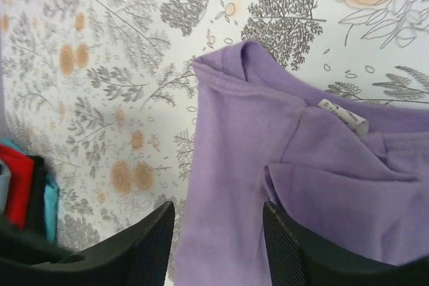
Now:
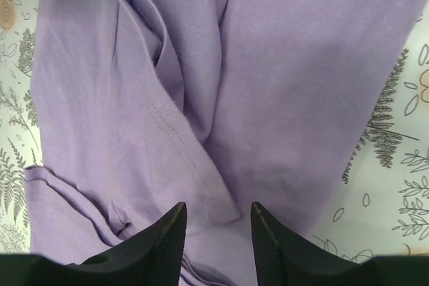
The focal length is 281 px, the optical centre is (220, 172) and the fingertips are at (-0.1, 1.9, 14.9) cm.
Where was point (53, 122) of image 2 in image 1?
[192, 283]
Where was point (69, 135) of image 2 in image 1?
out of view
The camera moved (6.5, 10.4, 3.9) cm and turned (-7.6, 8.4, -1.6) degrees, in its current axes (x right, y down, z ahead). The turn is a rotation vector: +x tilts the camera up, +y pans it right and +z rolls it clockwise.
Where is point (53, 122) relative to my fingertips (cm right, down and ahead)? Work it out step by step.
Match in image 1: (192, 283)
Lens distortion: small
Corrected for the turn = (192, 283) rotated by (7.6, -8.4, 1.6) degrees = (149, 243)
Shift in y = 243 - 122 = 121 px
Pixels from centre = 243 - 172 = 71 px
Depth = (focal length * move down - pixels from centre * move ahead) / shift = (281 * 10.4 - 71 * 3.9) / 121 = (2922.4 - 276.9) / 121 = 2645.5 / 121 = 21.9 cm
Right of the camera = (x - centre x) * depth / focal length = (53 - 220) * 21.9 / 281 = -13.0 cm
Down from the camera = (y - centre y) * depth / focal length = (122 - 172) * 21.9 / 281 = -3.9 cm
From the fingertips = (right, down, depth) - fingertips = (-13.0, -3.9, 21.9) - (-0.1, 1.9, 14.9) = (-12.9, -5.8, 7.0) cm
Between the fingers? no
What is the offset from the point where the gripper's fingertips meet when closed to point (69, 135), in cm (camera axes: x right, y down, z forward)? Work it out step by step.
Match in image 1: out of view, so can't triangulate
Depth ≈ 21.8 cm
Right of the camera = (x - centre x) * depth / focal length = (69 - 220) * 21.8 / 281 = -11.7 cm
Down from the camera = (y - centre y) * depth / focal length = (135 - 172) * 21.8 / 281 = -2.9 cm
From the fingertips = (right, down, depth) - fingertips = (-11.7, -2.9, 21.8) - (-0.1, 1.9, 14.9) = (-11.6, -4.8, 6.9) cm
Between the fingers? no
